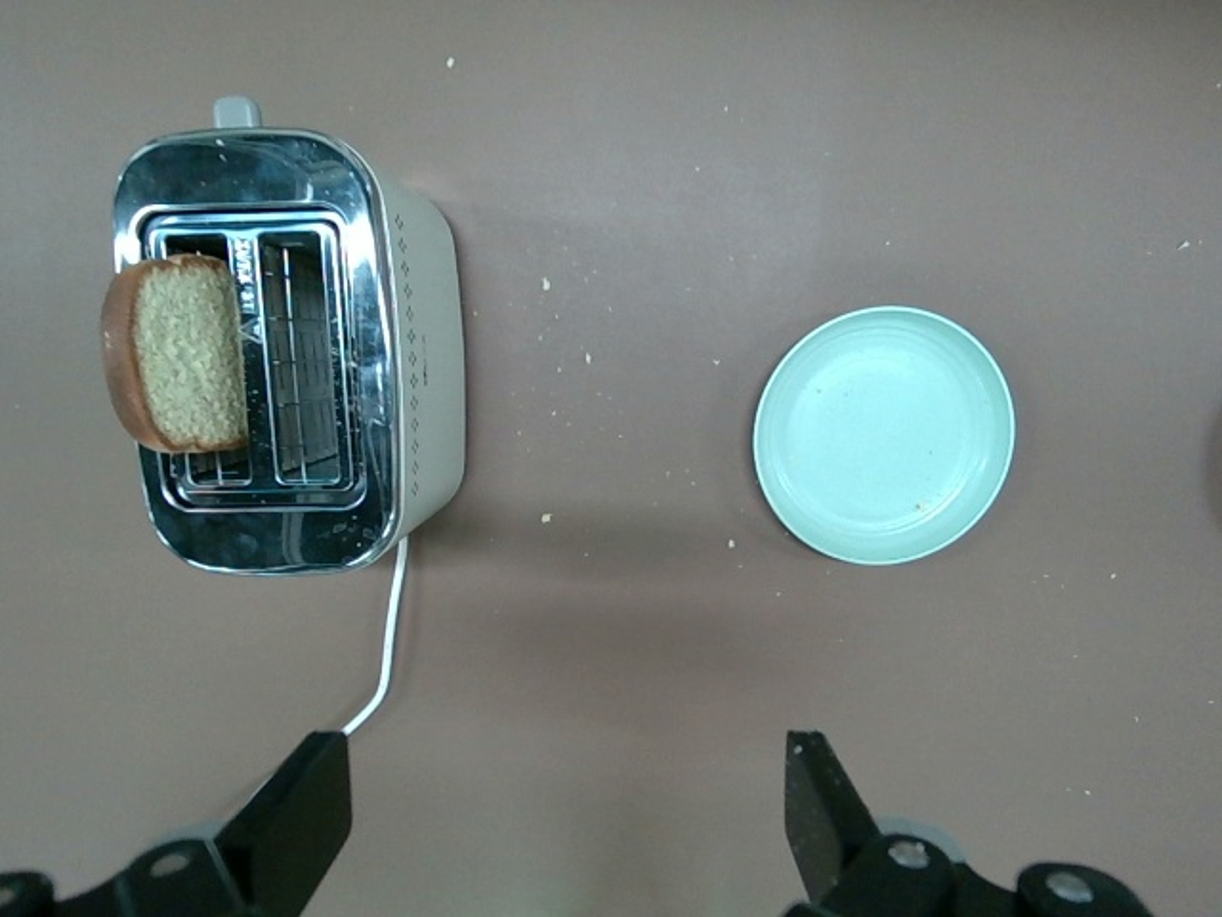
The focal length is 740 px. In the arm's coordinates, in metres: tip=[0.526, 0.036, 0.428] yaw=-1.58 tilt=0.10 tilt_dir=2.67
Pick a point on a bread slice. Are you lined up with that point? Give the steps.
Bread slice: at (172, 339)
Spot straight below the gripper: (630, 447)
Gap right in the picture ~ -0.229 m
Gap up in the picture ~ 0.090 m
Picture right, in the arm's axes = (cos(yaw), sin(yaw)) = (cos(-1.58), sin(-1.58)) = (-0.009, -1.000)
Picture up, in the arm's axes = (-sin(yaw), cos(yaw)) = (1.000, -0.009)
Move = gap right * picture right + gap up * picture up = -0.229 * (-0.009, -1.000) + 0.090 * (1.000, -0.009) = (0.092, 0.228) m
Target = tip + move = (0.526, 0.036) + (0.092, 0.228) = (0.618, 0.264) m
Length of the move = sqrt(0.092**2 + 0.228**2) = 0.246 m
Lined up (within 0.02 m)? 0.246 >= 0.02, so no
